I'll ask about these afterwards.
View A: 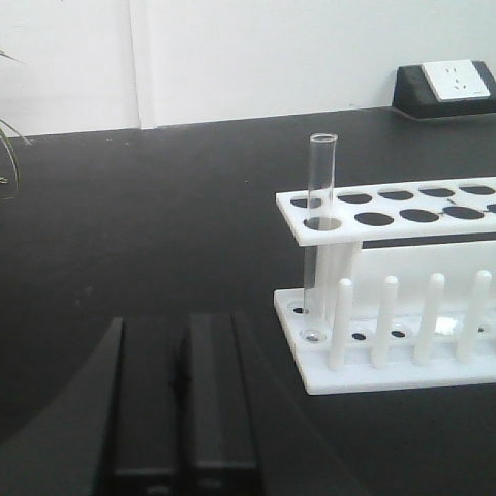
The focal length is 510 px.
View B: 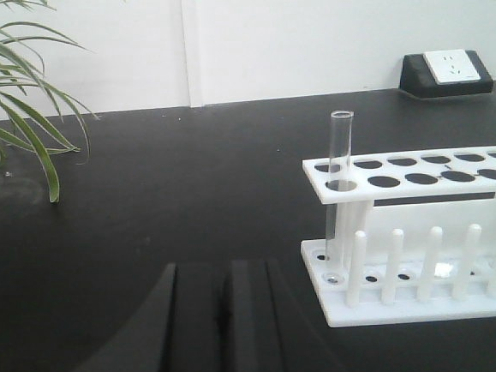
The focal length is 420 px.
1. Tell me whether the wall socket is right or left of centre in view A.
right
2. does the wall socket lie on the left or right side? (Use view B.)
right
